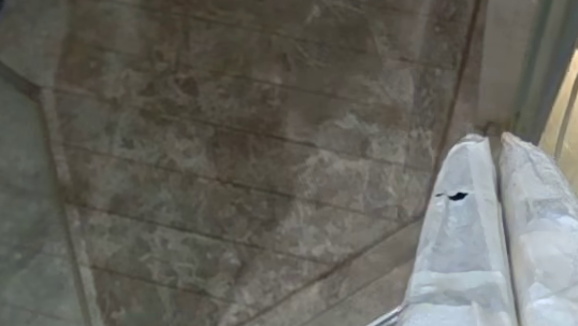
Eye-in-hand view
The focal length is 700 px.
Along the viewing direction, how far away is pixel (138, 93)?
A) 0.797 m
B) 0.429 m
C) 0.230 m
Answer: A) 0.797 m
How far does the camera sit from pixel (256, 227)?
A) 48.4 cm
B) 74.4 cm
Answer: B) 74.4 cm
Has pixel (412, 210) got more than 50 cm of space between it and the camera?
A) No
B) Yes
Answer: B) Yes
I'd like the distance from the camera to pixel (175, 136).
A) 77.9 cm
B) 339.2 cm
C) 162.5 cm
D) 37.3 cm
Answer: A) 77.9 cm
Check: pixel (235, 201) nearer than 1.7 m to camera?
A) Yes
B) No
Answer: A) Yes
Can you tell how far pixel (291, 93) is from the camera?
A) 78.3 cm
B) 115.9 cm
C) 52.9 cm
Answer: A) 78.3 cm
